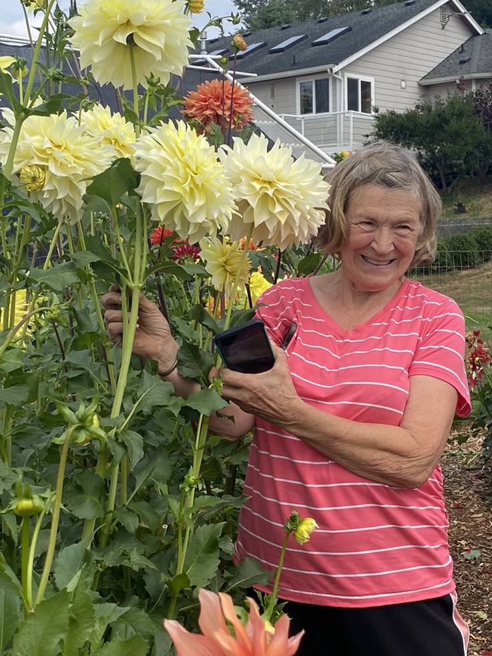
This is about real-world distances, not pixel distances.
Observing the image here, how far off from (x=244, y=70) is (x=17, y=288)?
30.0 metres

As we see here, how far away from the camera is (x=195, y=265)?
1.82 m

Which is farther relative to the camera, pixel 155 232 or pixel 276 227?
pixel 155 232

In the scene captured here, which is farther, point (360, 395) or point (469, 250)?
point (469, 250)

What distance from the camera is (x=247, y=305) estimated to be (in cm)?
223

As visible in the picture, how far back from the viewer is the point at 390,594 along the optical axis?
6.39 ft

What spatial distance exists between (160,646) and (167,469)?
31 cm

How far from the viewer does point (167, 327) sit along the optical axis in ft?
5.55

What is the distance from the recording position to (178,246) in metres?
2.19

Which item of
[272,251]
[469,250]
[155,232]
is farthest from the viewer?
[469,250]

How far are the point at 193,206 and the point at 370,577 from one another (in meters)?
0.96

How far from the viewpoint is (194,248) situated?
2336 millimetres

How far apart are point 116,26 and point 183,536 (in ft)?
2.50

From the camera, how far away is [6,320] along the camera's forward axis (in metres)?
1.97

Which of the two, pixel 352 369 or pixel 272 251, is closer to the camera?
pixel 352 369

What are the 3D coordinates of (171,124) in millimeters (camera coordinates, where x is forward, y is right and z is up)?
(1418, -105, 287)

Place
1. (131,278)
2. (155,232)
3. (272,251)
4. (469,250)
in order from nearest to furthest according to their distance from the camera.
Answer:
(131,278) < (155,232) < (272,251) < (469,250)

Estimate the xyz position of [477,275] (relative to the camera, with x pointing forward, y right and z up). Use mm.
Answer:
(14665, 3409, 772)

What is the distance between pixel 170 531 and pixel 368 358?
53cm

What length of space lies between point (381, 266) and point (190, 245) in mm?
465

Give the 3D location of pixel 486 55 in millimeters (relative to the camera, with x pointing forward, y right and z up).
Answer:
(26522, 6453, 7309)

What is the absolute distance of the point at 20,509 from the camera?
0.76 metres

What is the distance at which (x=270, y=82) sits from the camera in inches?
1097
